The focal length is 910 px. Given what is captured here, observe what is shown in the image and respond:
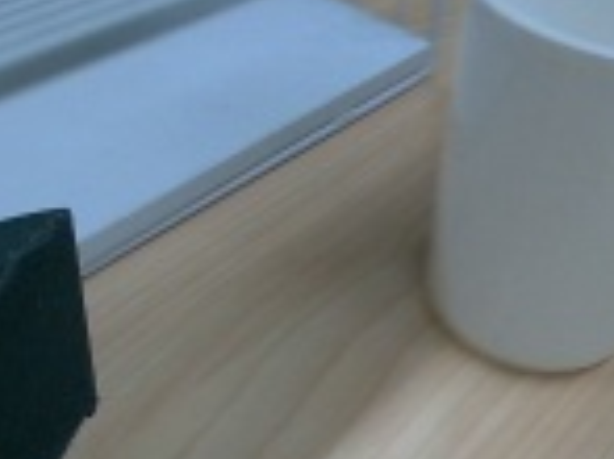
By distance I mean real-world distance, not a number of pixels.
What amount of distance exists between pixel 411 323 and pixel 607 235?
7.1cm

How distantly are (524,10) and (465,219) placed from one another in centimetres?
6.0

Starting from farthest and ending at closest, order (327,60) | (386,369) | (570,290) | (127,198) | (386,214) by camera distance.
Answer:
(327,60)
(386,214)
(127,198)
(386,369)
(570,290)

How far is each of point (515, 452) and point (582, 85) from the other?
9.8 cm

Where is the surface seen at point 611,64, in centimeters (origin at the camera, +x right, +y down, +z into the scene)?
(6.4, -3.5, 18.6)

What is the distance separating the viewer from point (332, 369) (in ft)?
0.813

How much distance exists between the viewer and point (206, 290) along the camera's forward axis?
0.884 feet

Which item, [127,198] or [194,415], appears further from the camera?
[127,198]

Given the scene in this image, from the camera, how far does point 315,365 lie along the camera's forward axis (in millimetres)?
249

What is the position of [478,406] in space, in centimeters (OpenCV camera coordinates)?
(4.7, 4.8, 24.1)

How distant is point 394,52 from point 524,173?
157 mm

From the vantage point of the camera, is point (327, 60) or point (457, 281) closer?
point (457, 281)

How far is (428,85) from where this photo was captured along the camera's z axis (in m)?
0.373

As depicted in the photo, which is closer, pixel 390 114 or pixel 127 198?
pixel 127 198

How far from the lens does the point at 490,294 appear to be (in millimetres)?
237

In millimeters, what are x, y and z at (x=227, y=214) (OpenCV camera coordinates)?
(-24, -4, 297)

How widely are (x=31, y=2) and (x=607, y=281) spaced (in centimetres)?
24.7

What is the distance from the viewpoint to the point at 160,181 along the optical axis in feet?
0.926

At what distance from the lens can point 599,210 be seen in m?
0.209

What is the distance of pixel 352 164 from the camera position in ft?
1.065

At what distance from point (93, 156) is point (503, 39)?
0.467ft

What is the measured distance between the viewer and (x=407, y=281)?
0.278 meters

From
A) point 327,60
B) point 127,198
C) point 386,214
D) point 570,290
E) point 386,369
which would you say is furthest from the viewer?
point 327,60
